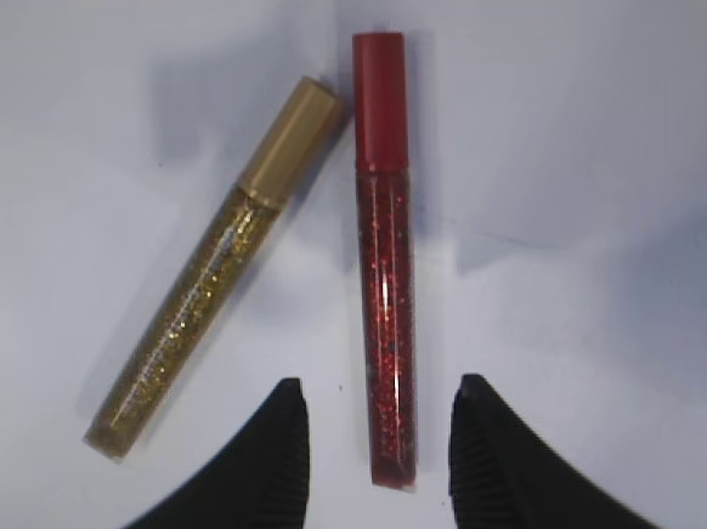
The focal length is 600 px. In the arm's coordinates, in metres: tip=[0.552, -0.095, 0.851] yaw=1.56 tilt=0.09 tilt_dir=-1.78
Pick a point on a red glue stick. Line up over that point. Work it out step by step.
Red glue stick: at (386, 280)
Spot straight below the gripper: (387, 297)
Error right in the image ≈ 0.000 m
Error up in the image ≈ 0.005 m
Image right, in the arm's axes = (cos(yaw), sin(yaw)) = (cos(1.56), sin(1.56)) = (0.011, 1.000)
Image up, in the arm's axes = (-sin(yaw), cos(yaw)) = (-1.000, 0.011)
Move = error right * image right + error up * image up = 0.000 * (0.011, 1.000) + 0.005 * (-1.000, 0.011) = (-0.005, 0.000) m
Target = tip + move = (0.552, -0.095) + (-0.005, 0.000) = (0.547, -0.095) m
Distance to move = sqrt((-0.005)^2 + 0.000^2) = 0.005 m
Lined up before the move (within 0.02 m)? 0.005 < 0.02, so yes
